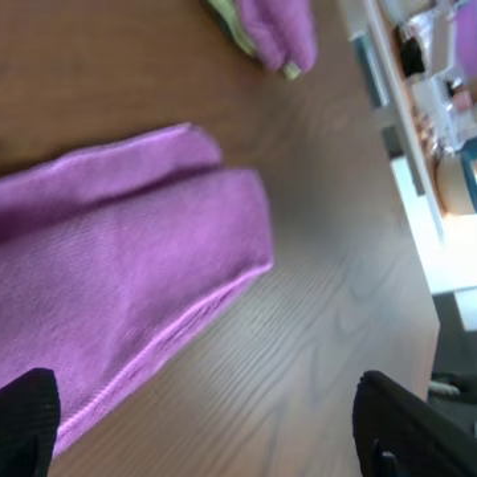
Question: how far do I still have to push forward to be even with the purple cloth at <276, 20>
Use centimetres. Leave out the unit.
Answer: 36.9

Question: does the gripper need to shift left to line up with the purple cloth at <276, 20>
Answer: nope

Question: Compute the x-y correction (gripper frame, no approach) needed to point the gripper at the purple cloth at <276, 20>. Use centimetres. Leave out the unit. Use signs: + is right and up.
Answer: 6.8, 8.0

